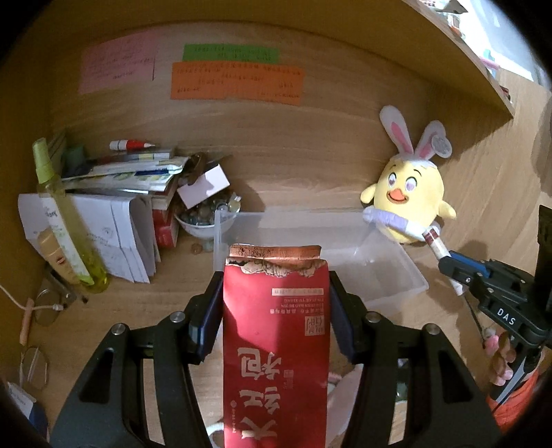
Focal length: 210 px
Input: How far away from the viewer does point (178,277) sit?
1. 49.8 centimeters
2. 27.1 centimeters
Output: 2.
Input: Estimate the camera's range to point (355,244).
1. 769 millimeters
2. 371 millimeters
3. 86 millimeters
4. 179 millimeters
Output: 2.
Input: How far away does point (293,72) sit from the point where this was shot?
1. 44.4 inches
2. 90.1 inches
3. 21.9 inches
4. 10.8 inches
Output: 4.
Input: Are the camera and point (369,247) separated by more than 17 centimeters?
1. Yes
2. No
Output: 1.
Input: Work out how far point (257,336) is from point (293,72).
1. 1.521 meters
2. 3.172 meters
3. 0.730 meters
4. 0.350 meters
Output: 4.
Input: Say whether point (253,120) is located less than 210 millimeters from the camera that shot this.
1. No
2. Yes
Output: 1.
